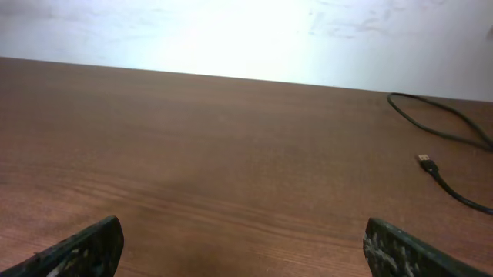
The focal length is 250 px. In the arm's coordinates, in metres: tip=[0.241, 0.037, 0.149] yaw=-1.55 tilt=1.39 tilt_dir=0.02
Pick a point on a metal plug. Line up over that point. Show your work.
Metal plug: pixel (424, 161)
Spot straight below the gripper: below the image
Offset right in the image ≈ 0.265 m
Offset up in the image ≈ 0.223 m
Image right, in the arm's axes = (cos(yaw), sin(yaw)) = (cos(-1.55), sin(-1.55)) = (0.021, -1.000)
Image up, in the arm's axes = (-sin(yaw), cos(yaw)) = (1.000, 0.021)
Move = offset right * image right + offset up * image up = 0.265 * (0.021, -1.000) + 0.223 * (1.000, 0.021) = (0.229, -0.260) m
Target = tip + move = (0.241, 0.037) + (0.229, -0.260) = (0.470, -0.223) m
Length of the move = sqrt(0.229^2 + (-0.260)^2) = 0.346 m
Lined up before moving (within 0.02 m)? 0.346 >= 0.02, so no
